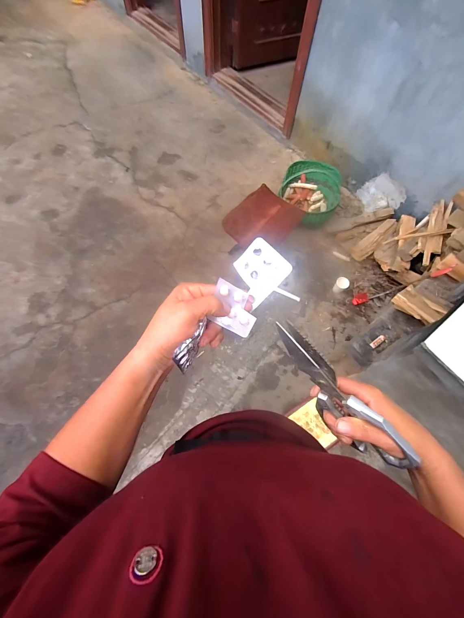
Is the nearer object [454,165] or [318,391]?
[318,391]

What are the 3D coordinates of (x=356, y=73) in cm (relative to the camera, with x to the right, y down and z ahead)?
(66.0, -124.3, 134.4)

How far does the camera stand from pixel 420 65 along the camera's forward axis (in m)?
1.158

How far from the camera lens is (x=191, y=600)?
133 millimetres

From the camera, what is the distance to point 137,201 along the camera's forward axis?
179.0 centimetres

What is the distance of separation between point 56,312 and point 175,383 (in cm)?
80.2

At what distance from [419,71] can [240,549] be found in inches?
71.60

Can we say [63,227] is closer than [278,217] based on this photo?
No

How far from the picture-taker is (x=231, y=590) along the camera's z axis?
14.0cm

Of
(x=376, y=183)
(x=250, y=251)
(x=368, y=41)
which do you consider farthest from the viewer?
(x=376, y=183)

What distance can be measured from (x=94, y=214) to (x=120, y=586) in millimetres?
1937

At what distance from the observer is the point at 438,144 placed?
1.271 meters

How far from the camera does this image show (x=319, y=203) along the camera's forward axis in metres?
1.670

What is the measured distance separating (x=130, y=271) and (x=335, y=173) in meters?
1.379

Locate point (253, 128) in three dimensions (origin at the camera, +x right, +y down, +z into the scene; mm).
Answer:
(171, -1424, 2004)

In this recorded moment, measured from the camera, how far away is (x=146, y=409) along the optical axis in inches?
11.25

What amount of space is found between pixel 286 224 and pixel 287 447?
1.268 meters

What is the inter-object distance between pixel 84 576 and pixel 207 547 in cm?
7.1

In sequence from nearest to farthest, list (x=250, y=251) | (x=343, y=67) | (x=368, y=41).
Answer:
1. (x=250, y=251)
2. (x=368, y=41)
3. (x=343, y=67)

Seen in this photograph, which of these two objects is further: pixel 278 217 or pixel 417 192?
pixel 417 192

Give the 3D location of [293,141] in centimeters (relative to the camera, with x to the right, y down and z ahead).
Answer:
(45.8, -125.7, 190.5)

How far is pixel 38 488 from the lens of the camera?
9.08 inches

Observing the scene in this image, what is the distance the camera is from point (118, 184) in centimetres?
184.4
